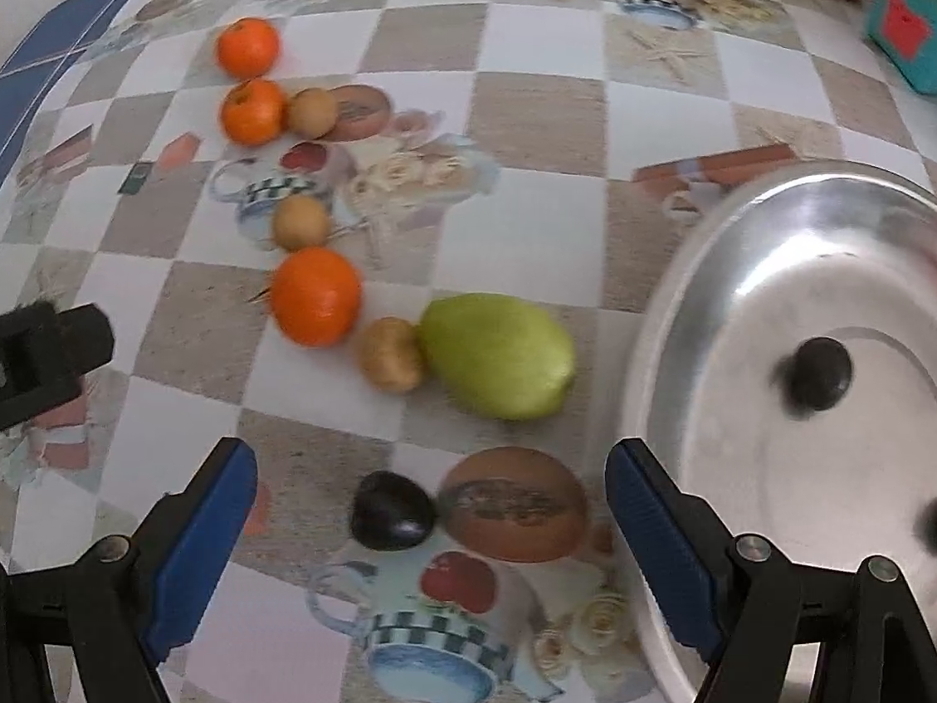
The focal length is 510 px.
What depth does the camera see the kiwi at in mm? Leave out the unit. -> 170
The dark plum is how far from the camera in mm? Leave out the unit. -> 148
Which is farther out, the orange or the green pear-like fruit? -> orange
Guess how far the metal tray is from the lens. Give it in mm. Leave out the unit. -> 167
